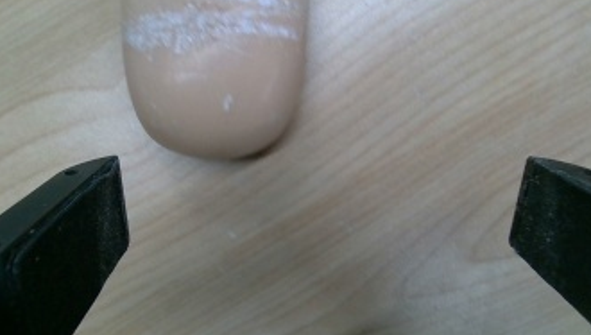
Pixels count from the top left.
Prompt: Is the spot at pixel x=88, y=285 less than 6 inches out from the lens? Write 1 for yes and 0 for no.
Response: 1

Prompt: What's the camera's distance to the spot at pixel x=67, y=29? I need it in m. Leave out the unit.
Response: 0.135

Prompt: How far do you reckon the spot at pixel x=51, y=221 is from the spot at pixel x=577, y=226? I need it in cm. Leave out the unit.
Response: 9.5

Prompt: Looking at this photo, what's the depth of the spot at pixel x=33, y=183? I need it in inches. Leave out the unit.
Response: 5.5

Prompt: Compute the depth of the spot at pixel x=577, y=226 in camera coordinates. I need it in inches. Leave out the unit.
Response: 3.0

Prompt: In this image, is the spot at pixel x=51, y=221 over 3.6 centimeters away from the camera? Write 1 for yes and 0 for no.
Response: 1

